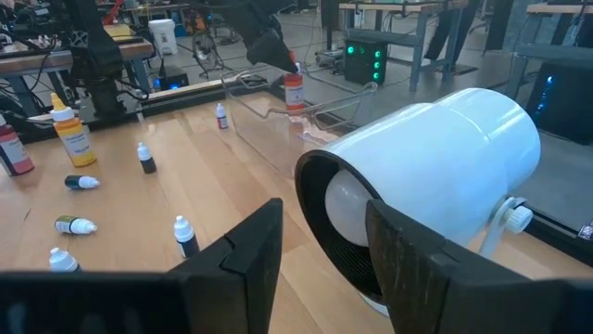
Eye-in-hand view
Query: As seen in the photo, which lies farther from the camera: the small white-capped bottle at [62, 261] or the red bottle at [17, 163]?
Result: The red bottle
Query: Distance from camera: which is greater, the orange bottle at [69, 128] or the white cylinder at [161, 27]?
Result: The white cylinder
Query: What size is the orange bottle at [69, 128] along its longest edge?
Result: Roughly 120 millimetres
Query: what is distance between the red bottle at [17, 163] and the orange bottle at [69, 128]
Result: Roughly 106 millimetres
